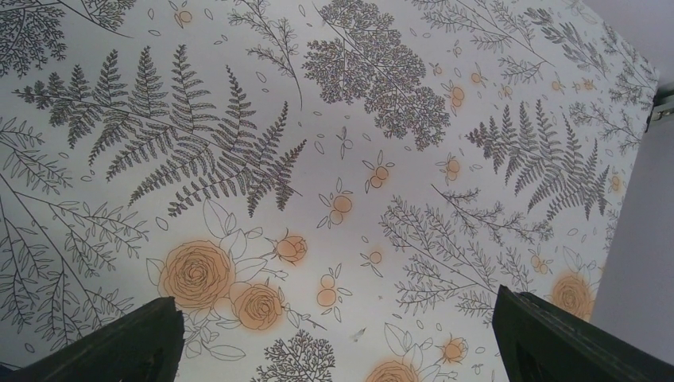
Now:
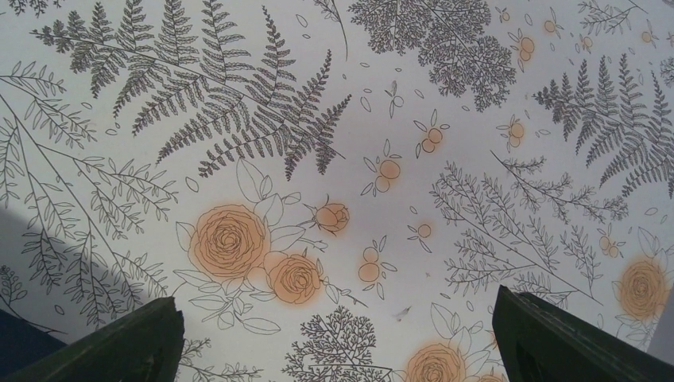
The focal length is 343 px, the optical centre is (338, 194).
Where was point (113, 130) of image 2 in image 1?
[88, 177]
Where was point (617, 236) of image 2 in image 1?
[545, 255]
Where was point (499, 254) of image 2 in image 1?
[444, 275]
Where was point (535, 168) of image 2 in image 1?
[471, 198]
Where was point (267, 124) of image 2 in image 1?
[231, 167]
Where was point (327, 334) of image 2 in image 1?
[290, 357]
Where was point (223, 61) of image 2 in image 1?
[191, 113]
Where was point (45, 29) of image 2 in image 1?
[27, 88]
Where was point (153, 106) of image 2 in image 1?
[126, 154]
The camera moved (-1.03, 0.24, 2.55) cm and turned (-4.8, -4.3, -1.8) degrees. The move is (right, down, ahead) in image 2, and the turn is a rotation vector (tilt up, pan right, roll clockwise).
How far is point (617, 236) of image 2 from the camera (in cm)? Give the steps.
Same point in image 1: (545, 255)
Lens distortion: small
Without the rotation = (545, 255) rotated by (4.8, 4.3, 1.8) degrees = (577, 235)
Parallax in x = 577 - 617 = -40 px
Pixels from centre = 577 - 338 = 239 px
Depth = (focal length * move right - pixels from centre * move ahead) / parallax = (343 * (-1.03) - 239 * 2.55) / (-40) = (-353.29 - 609.45) / (-40) = -962.74 / (-40) = 24.1 cm
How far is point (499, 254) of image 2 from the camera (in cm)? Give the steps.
Same point in image 1: (444, 275)
Lens distortion: small
Without the rotation = (444, 275) rotated by (4.8, 4.3, 1.8) degrees = (469, 251)
Parallax in x = 469 - 499 = -30 px
Pixels from centre = 469 - 338 = 131 px
Depth = (focal length * move right - pixels from centre * move ahead) / parallax = (343 * (-1.03) - 131 * 2.55) / (-30) = (-353.29 - 334.05) / (-30) = -687.34 / (-30) = 22.9 cm
